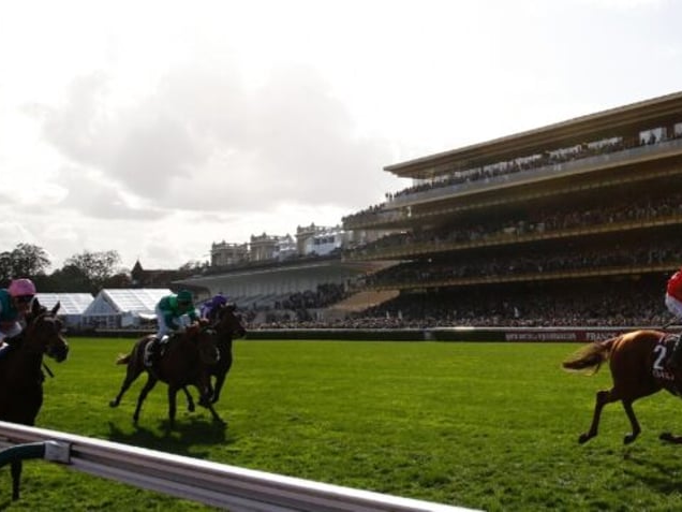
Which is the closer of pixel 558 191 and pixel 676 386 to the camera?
pixel 676 386

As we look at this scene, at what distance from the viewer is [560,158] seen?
158ft

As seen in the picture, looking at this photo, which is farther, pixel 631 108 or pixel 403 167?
pixel 403 167

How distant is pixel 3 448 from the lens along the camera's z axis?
519cm

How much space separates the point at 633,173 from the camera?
44.6 m

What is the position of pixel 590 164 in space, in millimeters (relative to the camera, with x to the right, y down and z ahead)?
(13846, -5063, 45780)

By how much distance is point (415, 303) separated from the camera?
56215 mm

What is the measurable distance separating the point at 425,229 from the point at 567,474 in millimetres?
55934

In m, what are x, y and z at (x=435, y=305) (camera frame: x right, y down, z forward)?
(6.20, 3.22, 54.26)

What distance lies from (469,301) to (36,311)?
4576cm

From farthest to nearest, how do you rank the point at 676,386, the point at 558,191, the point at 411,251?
1. the point at 411,251
2. the point at 558,191
3. the point at 676,386

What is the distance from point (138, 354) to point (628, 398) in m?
7.34

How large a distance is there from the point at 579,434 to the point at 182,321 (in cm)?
611

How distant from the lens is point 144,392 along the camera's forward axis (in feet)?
38.4

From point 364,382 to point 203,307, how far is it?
14.1ft

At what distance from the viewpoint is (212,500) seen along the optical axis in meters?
3.69

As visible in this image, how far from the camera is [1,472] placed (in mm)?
7954

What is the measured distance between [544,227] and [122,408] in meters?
38.0

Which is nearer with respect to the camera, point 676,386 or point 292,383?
point 676,386

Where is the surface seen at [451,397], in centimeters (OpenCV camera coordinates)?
(182, 232, 1358)

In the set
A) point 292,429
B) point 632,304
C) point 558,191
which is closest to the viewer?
point 292,429

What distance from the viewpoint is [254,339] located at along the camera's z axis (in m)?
46.4

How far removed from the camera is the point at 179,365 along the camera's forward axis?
11.3 metres
